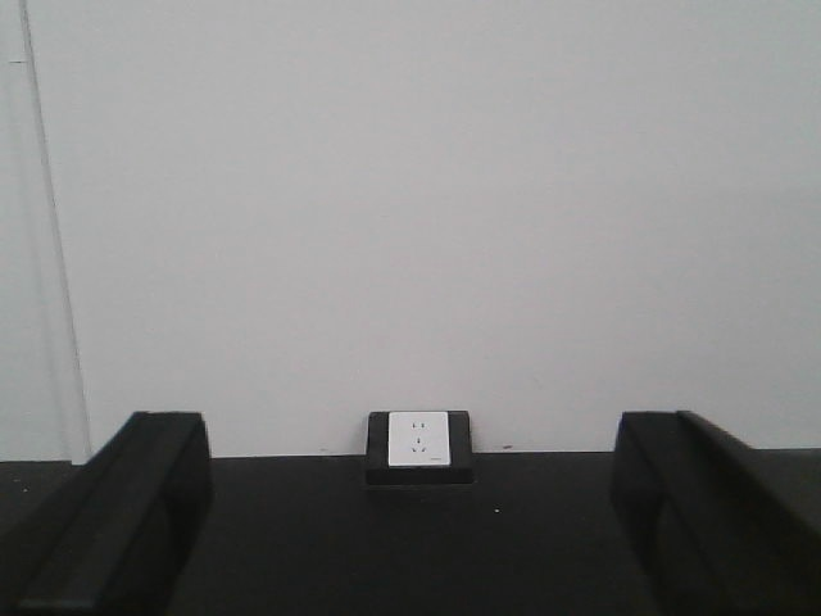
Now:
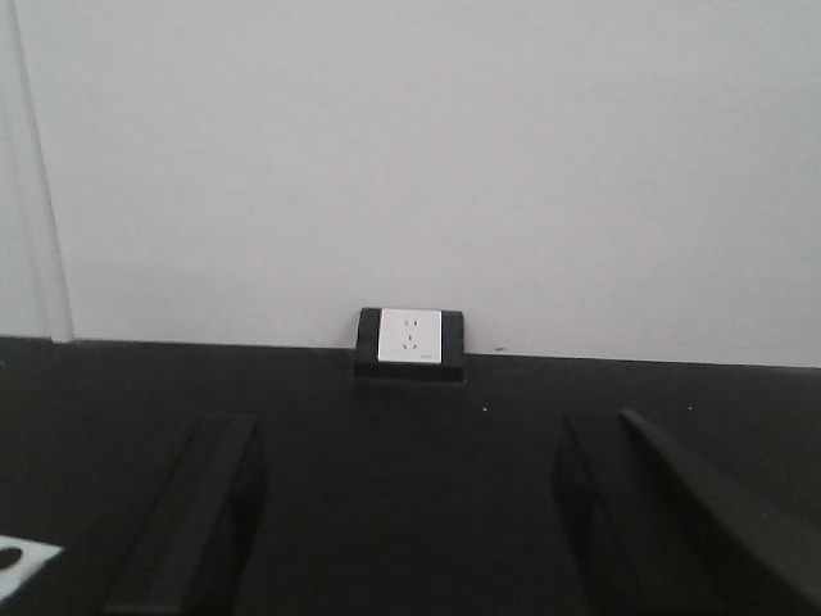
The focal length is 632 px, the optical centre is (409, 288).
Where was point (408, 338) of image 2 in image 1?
[416, 440]
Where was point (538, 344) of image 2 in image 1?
[544, 440]
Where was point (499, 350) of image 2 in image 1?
[507, 448]
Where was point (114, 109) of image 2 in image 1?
[135, 242]
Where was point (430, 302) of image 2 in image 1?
[436, 403]
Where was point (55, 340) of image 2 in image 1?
[75, 463]
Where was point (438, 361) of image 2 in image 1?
[447, 463]
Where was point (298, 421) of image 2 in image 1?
[312, 533]
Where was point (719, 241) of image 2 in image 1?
[707, 331]
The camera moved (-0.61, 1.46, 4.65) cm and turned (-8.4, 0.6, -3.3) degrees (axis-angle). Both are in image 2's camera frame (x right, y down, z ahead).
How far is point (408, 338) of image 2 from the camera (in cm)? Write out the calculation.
In image 1: (416, 440)
Lens distortion: small
Corrected for the turn = (416, 440) rotated by (8.4, -0.6, 3.3) degrees = (403, 345)
Parallax in y = 345 - 338 = 7 px, too small to triangulate
Depth by eye ~ 85.4 cm
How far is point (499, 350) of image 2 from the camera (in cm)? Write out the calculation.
In image 1: (507, 448)
Lens distortion: small
Corrected for the turn = (507, 448) rotated by (8.4, -0.6, 3.3) degrees = (491, 357)
Parallax in x = 491 - 499 = -8 px, too small to triangulate
Depth by eye ~ 92.1 cm
